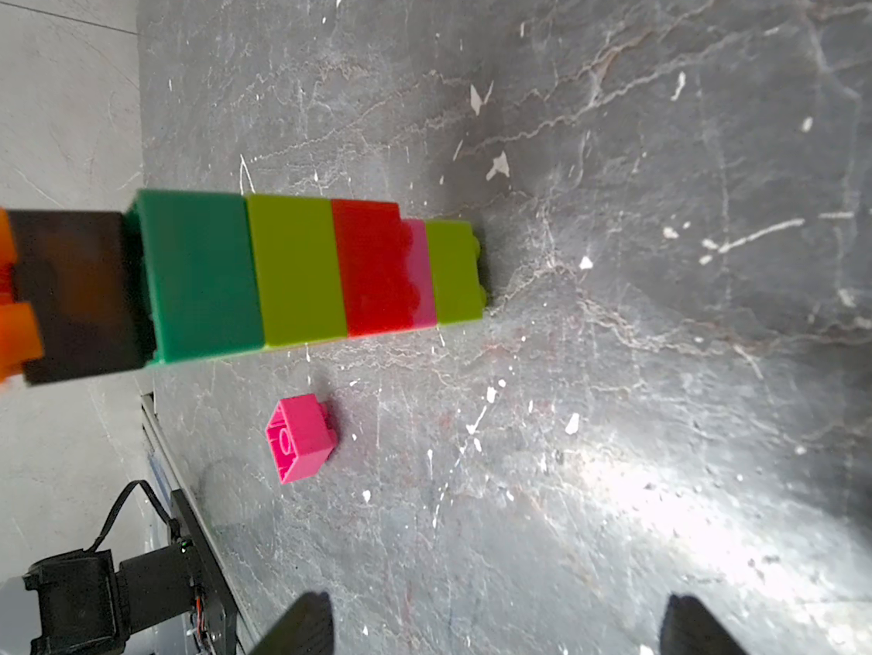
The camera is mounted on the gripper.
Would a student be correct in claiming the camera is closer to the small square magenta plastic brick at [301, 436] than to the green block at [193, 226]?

no

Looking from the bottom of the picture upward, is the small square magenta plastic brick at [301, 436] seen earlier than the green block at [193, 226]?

yes

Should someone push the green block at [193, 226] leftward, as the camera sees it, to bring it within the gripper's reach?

no

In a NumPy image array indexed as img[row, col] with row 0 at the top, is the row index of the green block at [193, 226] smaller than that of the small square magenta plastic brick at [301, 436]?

yes

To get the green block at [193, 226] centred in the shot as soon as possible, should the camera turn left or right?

left

